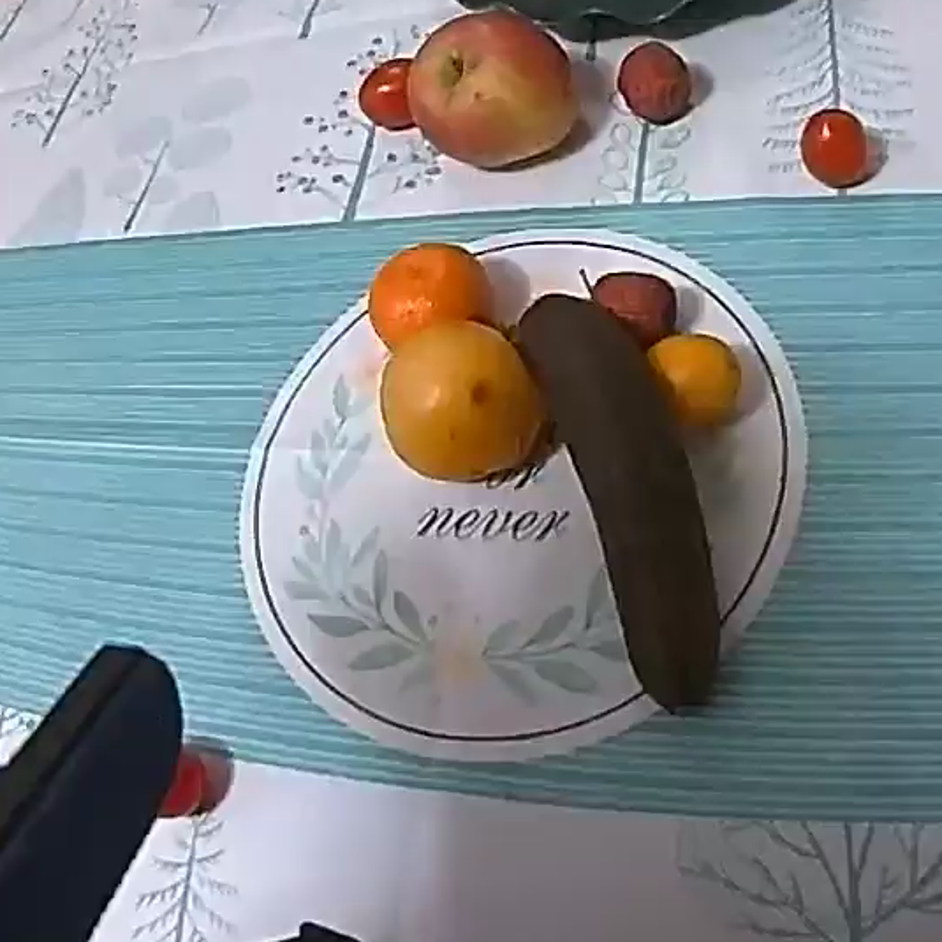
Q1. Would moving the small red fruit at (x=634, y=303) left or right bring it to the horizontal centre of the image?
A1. left

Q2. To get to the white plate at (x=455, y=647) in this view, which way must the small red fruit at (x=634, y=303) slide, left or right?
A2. left

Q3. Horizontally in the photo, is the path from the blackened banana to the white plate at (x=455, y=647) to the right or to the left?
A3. left

